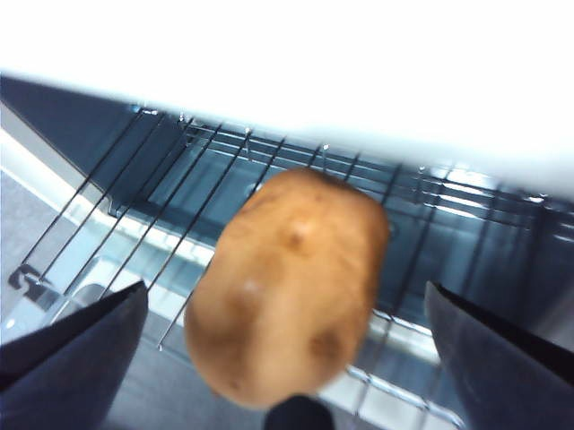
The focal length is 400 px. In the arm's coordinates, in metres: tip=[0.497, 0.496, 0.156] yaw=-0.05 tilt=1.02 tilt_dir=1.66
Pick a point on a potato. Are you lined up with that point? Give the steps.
Potato: at (287, 287)
Where the gripper would land if it went straight down: (293, 291)
Gap right in the image ~ 0.001 m
Gap up in the image ~ -0.007 m
Image right, in the arm's axes = (cos(yaw), sin(yaw)) = (cos(-0.05), sin(-0.05)) = (0.999, -0.050)
Image up, in the arm's axes = (-sin(yaw), cos(yaw)) = (0.050, 0.999)
Move = gap right * image right + gap up * image up = 0.001 * (0.999, -0.050) + (-0.007) * (0.050, 0.999) = (0.001, -0.007) m
Goal = tip + move = (0.497, 0.496) + (0.001, -0.007) = (0.498, 0.489) m
Distance to move = sqrt(0.001**2 + (-0.007)**2) = 0.007 m
Lined up (within 0.02 m)? 0.007 < 0.02, so yes
